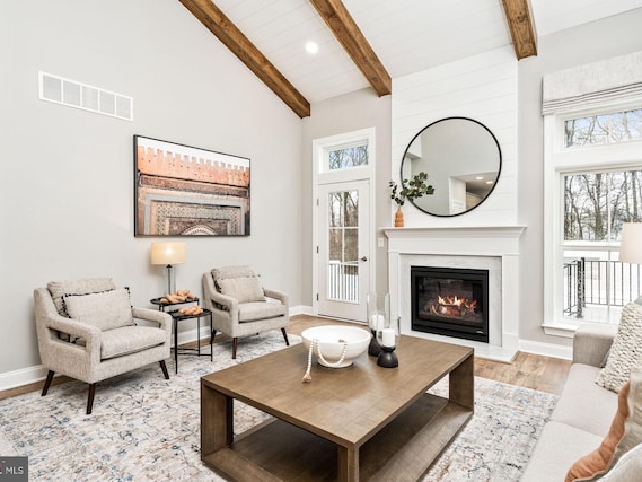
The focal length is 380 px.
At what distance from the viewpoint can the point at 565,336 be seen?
12.1ft

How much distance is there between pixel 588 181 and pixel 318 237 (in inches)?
123

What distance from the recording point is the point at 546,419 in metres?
2.42

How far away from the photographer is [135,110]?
12.0ft

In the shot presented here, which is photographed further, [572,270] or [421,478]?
[572,270]

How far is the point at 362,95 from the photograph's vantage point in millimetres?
4941

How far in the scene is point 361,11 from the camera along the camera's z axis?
3867 mm

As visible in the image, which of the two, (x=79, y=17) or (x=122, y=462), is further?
(x=79, y=17)

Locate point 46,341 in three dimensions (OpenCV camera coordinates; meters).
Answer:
(-1.99, 0.73, 2.73)

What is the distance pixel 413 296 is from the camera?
4584mm

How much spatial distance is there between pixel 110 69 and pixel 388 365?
351 cm

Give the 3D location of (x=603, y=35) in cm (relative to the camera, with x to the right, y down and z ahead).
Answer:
(249, -182, 346)

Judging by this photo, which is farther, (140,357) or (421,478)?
(140,357)

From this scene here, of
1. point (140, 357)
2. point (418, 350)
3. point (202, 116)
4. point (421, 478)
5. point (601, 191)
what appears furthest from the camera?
point (202, 116)

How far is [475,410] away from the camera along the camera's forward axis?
2527 millimetres

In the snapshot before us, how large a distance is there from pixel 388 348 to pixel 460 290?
8.31 ft

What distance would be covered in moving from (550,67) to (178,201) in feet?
12.7

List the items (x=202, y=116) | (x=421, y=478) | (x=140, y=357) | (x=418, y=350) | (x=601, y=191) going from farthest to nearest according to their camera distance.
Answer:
(x=202, y=116) > (x=601, y=191) > (x=140, y=357) > (x=418, y=350) > (x=421, y=478)

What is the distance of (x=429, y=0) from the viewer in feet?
12.0

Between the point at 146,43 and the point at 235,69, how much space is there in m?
1.14

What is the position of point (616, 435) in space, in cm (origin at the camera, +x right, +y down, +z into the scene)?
(74, 49, 98)

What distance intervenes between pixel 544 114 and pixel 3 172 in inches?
183

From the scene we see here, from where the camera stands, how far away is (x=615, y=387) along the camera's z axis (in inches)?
71.1
